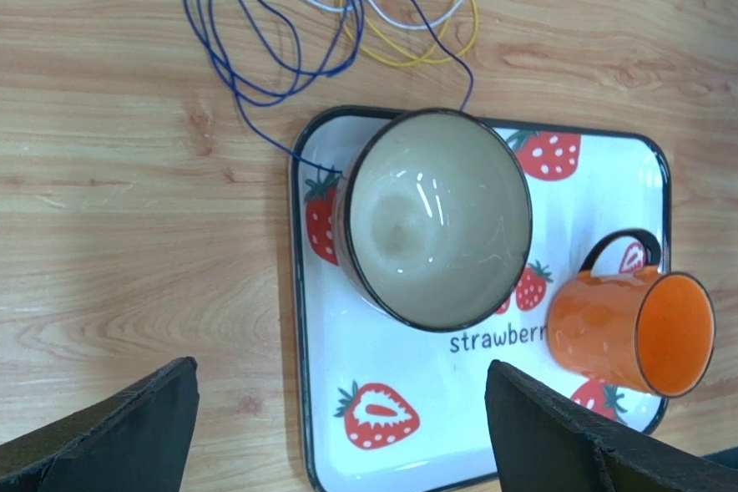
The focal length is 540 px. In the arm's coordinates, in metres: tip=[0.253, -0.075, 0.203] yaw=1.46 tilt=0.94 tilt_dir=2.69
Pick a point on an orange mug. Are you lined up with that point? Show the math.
Orange mug: at (631, 320)
Where the gripper would land if lowered vertically: (207, 333)
Offset right in the picture ≈ 0.267 m
Offset up in the picture ≈ 0.009 m
Picture right, in the arm's axes = (cos(yaw), sin(yaw)) = (cos(1.46), sin(1.46)) = (0.111, 0.994)
Picture up, in the arm's axes = (-sin(yaw), cos(yaw)) = (-0.994, 0.111)
Move = offset right × picture right + offset up × picture up = 0.267 × (0.111, 0.994) + 0.009 × (-0.994, 0.111) = (0.021, 0.266) m
Goal = tip + move = (0.253, -0.075) + (0.021, 0.266) = (0.274, 0.191) m
Distance to move = √(0.021² + 0.266²) = 0.267 m
Lined up (within 0.02 m)? 0.267 ≥ 0.02, so no
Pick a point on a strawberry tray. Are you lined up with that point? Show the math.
Strawberry tray: at (397, 448)
Where the gripper would land if lowered vertically: (207, 333)
Offset right in the picture ≈ 0.134 m
Offset up in the picture ≈ -0.085 m
Picture right, in the arm's axes = (cos(yaw), sin(yaw)) = (cos(1.46), sin(1.46)) = (0.111, 0.994)
Picture up, in the arm's axes = (-sin(yaw), cos(yaw)) = (-0.994, 0.111)
Move = offset right × picture right + offset up × picture up = 0.134 × (0.111, 0.994) + (-0.085) × (-0.994, 0.111) = (0.099, 0.124) m
Goal = tip + move = (0.253, -0.075) + (0.099, 0.124) = (0.352, 0.049) m
Distance to move = √(0.099² + 0.124²) = 0.159 m
Lined up (within 0.02 m)? 0.159 ≥ 0.02, so no
